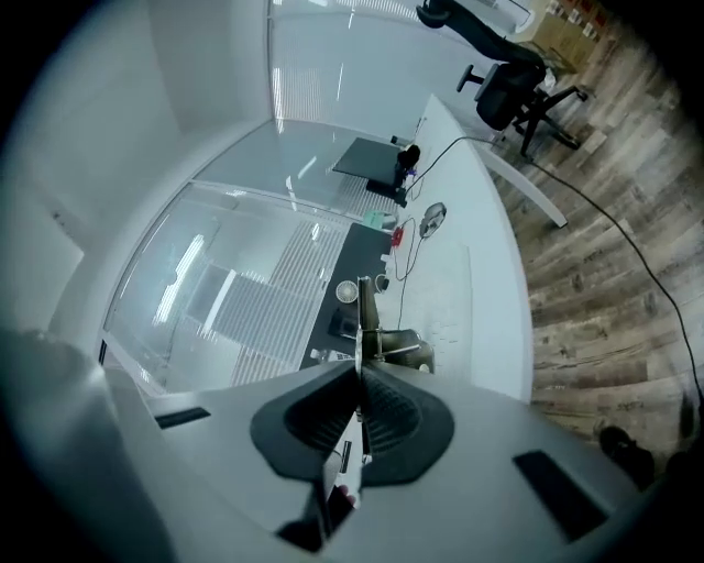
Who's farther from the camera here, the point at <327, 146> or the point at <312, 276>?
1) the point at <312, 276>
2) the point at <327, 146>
2) the point at <327, 146>
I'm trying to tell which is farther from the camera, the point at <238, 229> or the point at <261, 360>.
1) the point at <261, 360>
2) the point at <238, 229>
2) the point at <238, 229>
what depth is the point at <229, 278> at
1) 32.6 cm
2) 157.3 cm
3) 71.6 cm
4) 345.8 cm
3) 71.6 cm
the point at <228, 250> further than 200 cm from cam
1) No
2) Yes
1) No
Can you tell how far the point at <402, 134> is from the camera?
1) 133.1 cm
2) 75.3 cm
1) 133.1 cm
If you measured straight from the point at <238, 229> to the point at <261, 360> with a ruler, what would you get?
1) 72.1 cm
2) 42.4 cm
1) 72.1 cm
